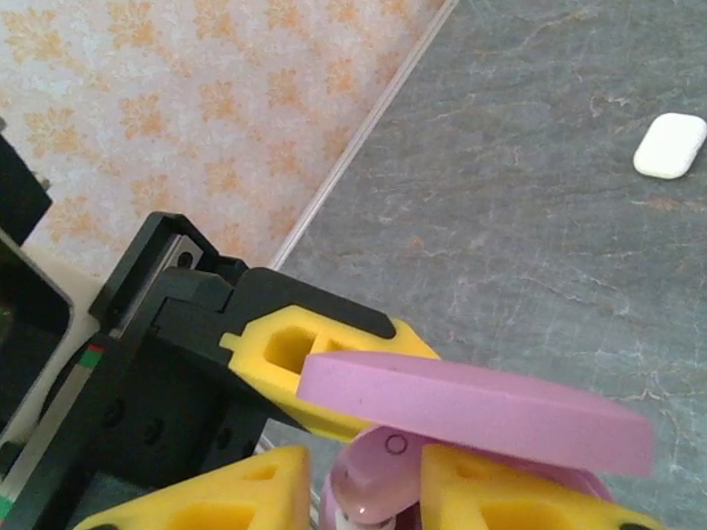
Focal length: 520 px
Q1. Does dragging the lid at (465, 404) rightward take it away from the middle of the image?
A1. Yes.

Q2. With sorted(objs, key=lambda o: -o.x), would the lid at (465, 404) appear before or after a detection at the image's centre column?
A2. Before.

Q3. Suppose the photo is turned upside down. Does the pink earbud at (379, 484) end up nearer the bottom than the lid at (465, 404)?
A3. No.

